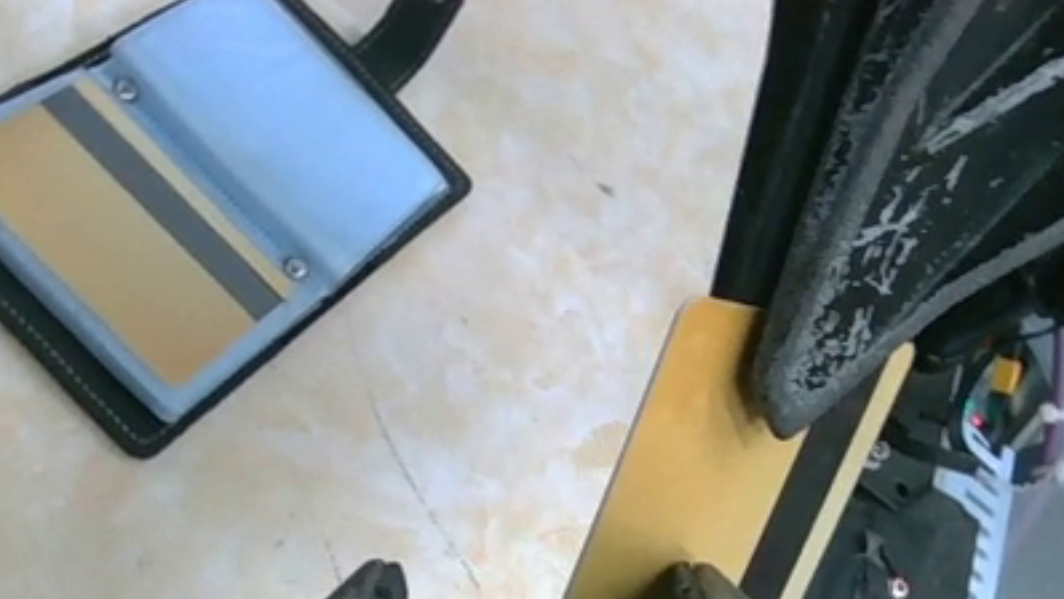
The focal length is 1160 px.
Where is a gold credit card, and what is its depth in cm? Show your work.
Location: (62, 167)
Opposite edges: (12, 116), (233, 337)
Size in the image = sqrt((233 - 12)^2 + (337 - 116)^2) = 313 px
Physical size ≈ 8.4 cm
Distance from the camera = focal length * physical size / size in the image = 1160 * 8.4 / 313 = 31.1 cm
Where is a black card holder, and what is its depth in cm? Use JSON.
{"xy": [386, 54], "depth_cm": 39.8}
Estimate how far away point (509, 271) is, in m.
0.402
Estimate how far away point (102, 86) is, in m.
0.338
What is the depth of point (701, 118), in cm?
48.6
